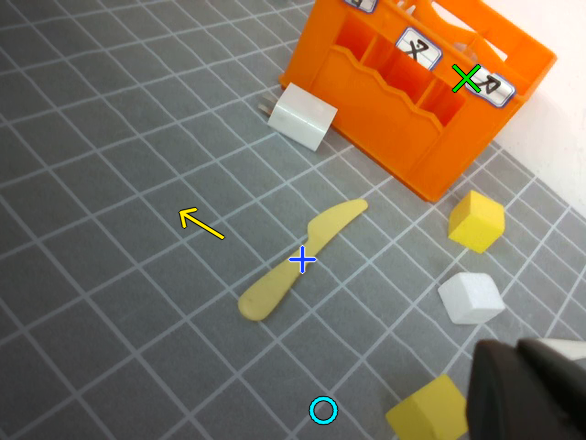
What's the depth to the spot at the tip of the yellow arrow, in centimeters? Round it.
39 cm
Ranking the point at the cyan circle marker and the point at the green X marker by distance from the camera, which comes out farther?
The point at the green X marker
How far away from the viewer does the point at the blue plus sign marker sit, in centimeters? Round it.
40 cm
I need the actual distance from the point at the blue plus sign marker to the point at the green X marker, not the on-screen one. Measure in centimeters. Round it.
19 cm
